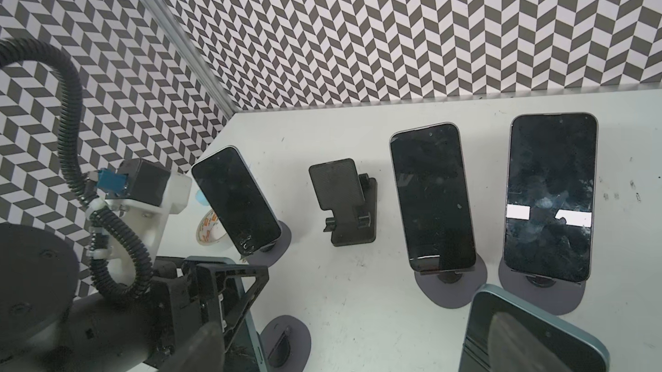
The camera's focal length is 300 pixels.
Which way does the dark phone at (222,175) travel if it's shoved outward, away from the photo's middle, left or right? left
If the photo were mistakenly rotated 180 degrees and then flipped top-to-bottom, which side of centre would the dark phone be on, right or left? right
Which way should the camera pan to bring the grey stand at (449,291) to the middle of the frame: left or right? right
